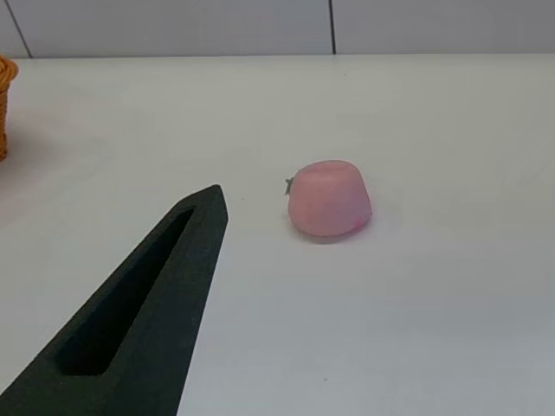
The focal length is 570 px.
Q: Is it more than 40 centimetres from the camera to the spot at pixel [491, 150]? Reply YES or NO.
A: YES
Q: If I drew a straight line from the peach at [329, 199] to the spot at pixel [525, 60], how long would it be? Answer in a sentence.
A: The real-world distance between the peach at [329, 199] and the spot at pixel [525, 60] is approximately 39.3 centimetres.
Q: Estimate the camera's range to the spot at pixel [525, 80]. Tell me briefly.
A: The spot at pixel [525, 80] sits 62.0 centimetres from the camera.
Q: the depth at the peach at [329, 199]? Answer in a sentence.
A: Seen from the camera, the peach at [329, 199] lies at a depth of 42.6 centimetres.
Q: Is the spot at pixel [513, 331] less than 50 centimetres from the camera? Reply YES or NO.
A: YES
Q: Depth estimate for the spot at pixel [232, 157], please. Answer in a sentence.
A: The estimated depth of the spot at pixel [232, 157] from the camera is 54.7 centimetres.
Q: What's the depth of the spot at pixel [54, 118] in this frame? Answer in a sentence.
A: The distance between the lens and the spot at pixel [54, 118] is 64.9 centimetres.
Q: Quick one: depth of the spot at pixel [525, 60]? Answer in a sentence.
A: The z-distance from the camera to the spot at pixel [525, 60] is 65.9 centimetres.
